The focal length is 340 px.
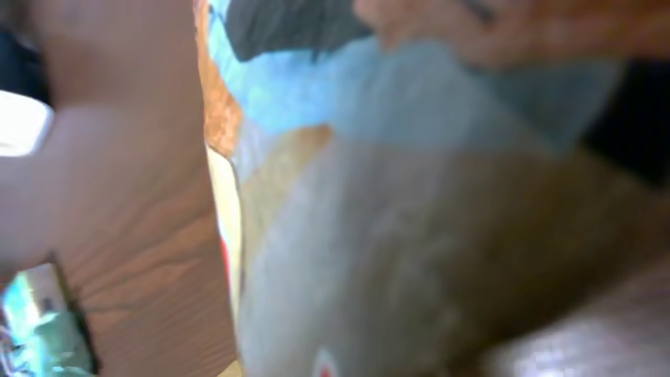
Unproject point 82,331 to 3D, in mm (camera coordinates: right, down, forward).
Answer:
(-227, 131, 305)

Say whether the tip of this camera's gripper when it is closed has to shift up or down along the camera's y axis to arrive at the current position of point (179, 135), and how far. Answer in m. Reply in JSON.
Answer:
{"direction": "up", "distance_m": 0.067}

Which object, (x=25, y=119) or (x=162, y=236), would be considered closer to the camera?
(x=162, y=236)

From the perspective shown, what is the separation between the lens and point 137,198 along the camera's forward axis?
0.240 metres

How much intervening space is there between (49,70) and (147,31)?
0.169 m

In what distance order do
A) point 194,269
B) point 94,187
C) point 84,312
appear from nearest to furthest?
point 194,269 < point 94,187 < point 84,312

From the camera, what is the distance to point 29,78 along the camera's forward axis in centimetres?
31.1

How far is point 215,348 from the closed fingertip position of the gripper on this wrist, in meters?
0.141

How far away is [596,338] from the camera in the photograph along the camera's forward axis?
0.333ft

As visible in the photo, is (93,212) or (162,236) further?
(93,212)

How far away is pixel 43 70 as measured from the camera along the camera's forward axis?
12.70 inches

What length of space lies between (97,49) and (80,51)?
32 millimetres

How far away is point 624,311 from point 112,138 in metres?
0.306

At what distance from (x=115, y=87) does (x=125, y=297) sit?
0.159 m

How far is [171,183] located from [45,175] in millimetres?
218

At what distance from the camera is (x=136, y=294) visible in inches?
9.82

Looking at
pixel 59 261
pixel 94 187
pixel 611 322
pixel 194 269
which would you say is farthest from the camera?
pixel 59 261

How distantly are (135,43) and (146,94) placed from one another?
0.124 feet

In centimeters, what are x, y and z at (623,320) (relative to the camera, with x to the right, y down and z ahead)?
(8.5, 3.9, 9.8)

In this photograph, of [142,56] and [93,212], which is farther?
[93,212]

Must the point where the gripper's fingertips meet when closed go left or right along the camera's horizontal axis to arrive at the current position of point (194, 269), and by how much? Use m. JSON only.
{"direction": "left", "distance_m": 0.085}

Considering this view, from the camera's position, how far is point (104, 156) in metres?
0.265

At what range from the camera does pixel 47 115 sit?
1.040ft

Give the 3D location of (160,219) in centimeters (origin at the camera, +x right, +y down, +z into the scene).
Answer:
(-11.4, 2.2, 22.6)

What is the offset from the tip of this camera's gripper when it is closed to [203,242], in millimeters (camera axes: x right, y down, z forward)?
(-76, -2, 107)

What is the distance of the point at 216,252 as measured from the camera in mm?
196

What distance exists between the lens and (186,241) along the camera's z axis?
0.211 meters
